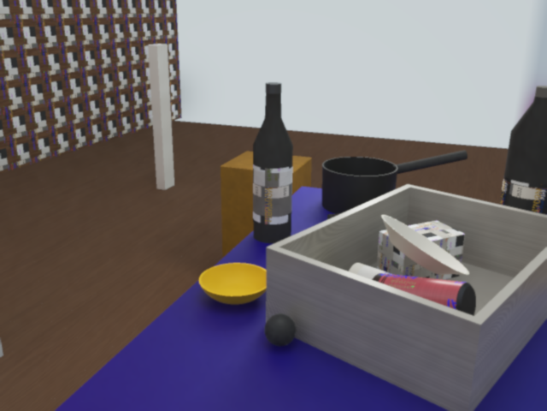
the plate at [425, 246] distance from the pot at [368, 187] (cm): 33.4
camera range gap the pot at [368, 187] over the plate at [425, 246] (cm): 31.6
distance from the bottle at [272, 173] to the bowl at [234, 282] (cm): 23.2
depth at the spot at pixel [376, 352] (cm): 68.7
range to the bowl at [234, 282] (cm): 91.7
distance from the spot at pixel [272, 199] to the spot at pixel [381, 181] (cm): 28.1
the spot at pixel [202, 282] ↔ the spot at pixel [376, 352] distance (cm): 30.8
